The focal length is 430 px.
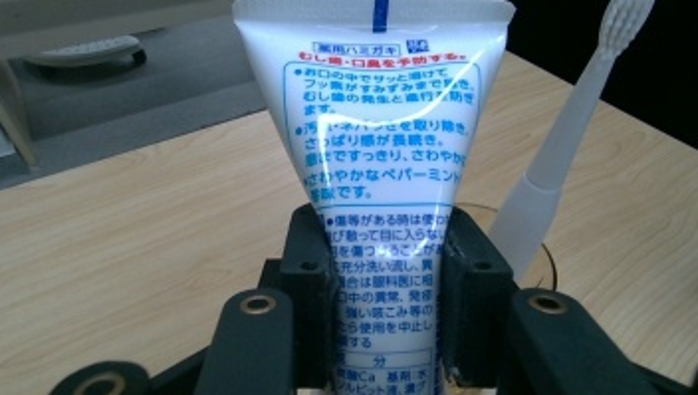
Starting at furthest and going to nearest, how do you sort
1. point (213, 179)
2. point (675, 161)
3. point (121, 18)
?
1. point (121, 18)
2. point (675, 161)
3. point (213, 179)

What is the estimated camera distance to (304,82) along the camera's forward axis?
3.43 inches

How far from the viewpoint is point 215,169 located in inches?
15.81

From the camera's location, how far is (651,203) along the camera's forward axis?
1.329 ft

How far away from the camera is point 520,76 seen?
1.865 ft

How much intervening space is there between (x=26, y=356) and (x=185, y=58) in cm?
164.7

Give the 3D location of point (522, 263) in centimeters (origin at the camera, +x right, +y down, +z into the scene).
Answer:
(7.9, 3.0, 19.9)

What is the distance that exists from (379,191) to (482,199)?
33.1 cm

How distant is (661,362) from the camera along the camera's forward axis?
29.1 centimetres

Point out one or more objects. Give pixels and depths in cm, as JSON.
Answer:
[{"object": "glossy toothpaste tube", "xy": [377, 161], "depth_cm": 8.5}]

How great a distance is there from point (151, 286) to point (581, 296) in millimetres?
320

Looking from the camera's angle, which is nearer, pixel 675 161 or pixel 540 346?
pixel 540 346

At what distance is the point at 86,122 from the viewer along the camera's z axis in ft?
4.493

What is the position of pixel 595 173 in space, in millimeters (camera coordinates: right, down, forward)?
(242, -23, 432)

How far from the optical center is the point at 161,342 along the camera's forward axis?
27.6 cm

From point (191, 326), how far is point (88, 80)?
161.7 centimetres

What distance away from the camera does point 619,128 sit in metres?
0.493
